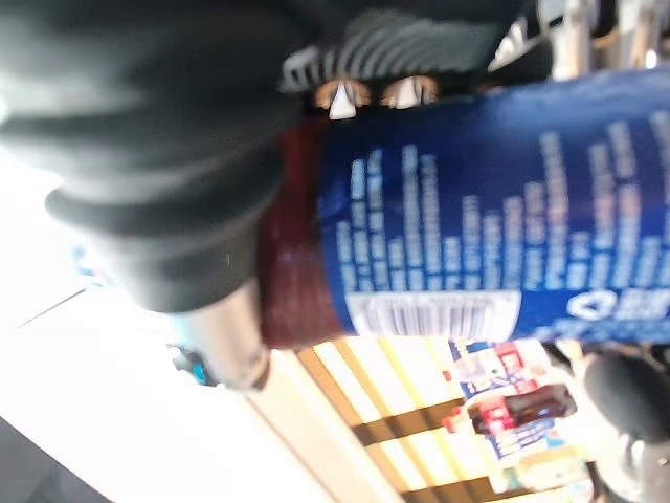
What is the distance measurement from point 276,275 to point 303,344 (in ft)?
0.08

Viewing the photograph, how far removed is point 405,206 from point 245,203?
3.3 centimetres

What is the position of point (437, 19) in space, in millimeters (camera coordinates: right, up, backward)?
(23, 48, -64)

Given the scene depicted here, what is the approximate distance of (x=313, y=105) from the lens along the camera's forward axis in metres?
0.08

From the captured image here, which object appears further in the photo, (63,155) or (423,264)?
(423,264)

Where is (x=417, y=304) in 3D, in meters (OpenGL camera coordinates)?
(0.023, -0.009, -0.078)

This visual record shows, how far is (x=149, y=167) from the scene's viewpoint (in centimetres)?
5.1

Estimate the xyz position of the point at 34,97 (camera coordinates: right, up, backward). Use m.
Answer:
(-0.038, 0.023, -0.044)

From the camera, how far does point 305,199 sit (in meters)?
0.08

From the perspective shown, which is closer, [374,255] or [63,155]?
[63,155]

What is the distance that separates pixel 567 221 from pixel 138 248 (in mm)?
80

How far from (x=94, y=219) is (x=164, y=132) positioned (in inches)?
0.91

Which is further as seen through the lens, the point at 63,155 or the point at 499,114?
the point at 499,114

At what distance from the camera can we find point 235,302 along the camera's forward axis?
0.251ft

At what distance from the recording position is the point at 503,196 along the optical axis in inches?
2.58

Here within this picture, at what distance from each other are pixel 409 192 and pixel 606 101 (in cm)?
4.2

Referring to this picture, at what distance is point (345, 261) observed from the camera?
0.248ft

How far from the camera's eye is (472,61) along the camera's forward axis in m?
0.08

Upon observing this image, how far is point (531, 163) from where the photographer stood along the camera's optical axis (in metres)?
0.07

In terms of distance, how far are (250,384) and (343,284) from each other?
45 mm

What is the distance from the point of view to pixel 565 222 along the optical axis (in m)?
0.06
